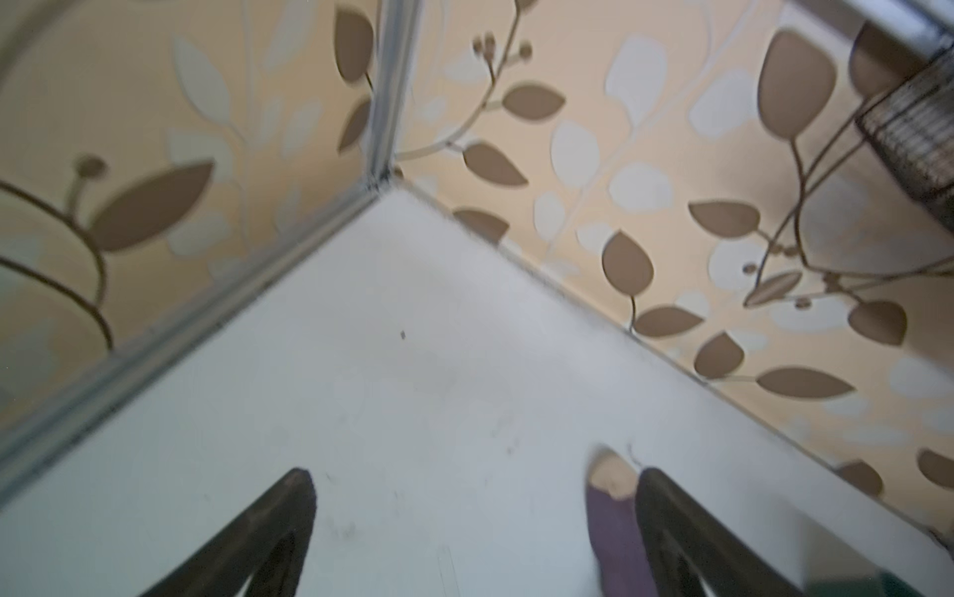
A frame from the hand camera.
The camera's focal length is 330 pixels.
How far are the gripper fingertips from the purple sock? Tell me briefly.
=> It's 356mm.
